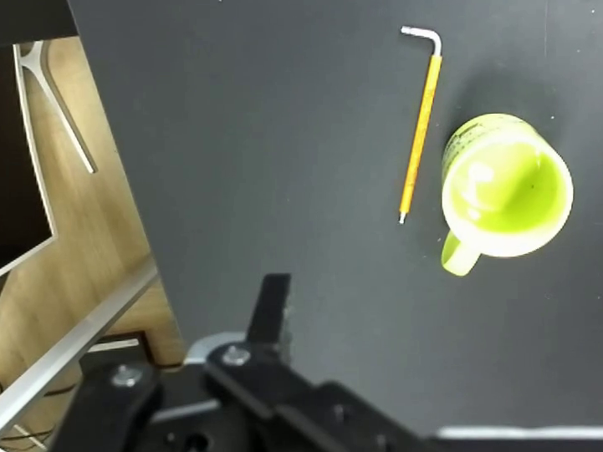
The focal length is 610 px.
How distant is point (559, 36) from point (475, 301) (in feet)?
0.77

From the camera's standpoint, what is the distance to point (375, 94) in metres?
0.50

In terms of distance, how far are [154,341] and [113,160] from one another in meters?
0.47

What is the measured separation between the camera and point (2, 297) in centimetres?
164.4

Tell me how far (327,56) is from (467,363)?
1.011 ft

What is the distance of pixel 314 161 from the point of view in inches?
20.90

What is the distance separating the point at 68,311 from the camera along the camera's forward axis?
5.314 ft

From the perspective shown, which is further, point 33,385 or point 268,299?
point 33,385

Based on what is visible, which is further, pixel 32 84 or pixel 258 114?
pixel 32 84

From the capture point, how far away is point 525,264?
0.52m

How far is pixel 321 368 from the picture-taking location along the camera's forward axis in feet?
1.98

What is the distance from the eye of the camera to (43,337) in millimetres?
1664

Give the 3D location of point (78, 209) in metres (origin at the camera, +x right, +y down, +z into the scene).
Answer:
(-0.529, -0.040, 1.506)

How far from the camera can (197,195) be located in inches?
22.23

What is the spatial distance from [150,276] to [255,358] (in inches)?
45.21

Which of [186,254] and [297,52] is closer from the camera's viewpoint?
[297,52]

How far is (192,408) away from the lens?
0.11m

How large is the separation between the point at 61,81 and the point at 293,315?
3.449ft

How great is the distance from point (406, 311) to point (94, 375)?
18.73 inches

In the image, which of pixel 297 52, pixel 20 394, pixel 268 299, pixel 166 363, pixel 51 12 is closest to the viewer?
pixel 268 299

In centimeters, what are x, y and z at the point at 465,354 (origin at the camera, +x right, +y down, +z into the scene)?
(15.4, 12.1, 56.5)

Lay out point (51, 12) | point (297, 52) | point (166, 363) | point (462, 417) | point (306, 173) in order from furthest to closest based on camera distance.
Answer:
1. point (166, 363)
2. point (51, 12)
3. point (462, 417)
4. point (306, 173)
5. point (297, 52)

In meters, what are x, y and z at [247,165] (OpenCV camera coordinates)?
(-0.047, -0.054, 0.544)
